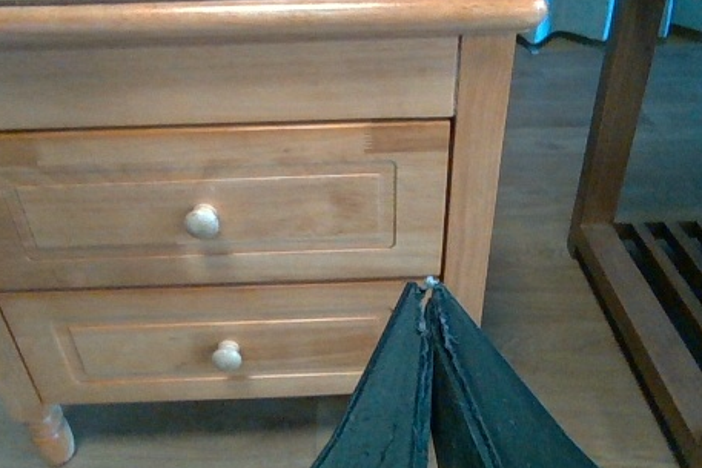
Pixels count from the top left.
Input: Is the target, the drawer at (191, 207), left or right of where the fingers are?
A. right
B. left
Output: B
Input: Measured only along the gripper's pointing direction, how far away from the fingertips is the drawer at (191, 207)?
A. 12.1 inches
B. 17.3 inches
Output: A
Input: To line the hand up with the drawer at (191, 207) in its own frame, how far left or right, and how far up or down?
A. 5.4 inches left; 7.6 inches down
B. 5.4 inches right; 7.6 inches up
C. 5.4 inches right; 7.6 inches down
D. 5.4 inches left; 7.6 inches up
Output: A
